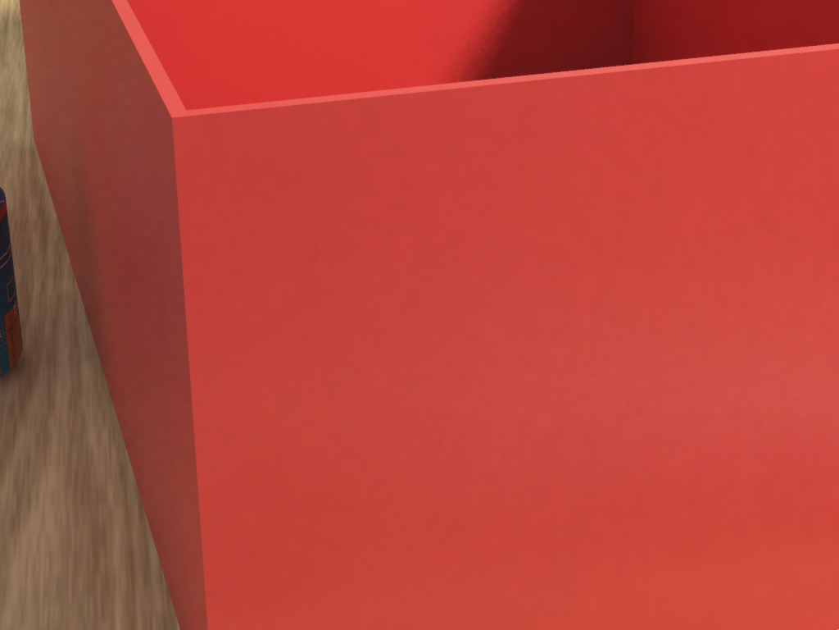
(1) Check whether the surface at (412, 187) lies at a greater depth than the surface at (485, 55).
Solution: no
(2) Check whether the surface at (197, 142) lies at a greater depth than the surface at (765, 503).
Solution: no
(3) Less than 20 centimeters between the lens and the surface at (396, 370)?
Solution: no
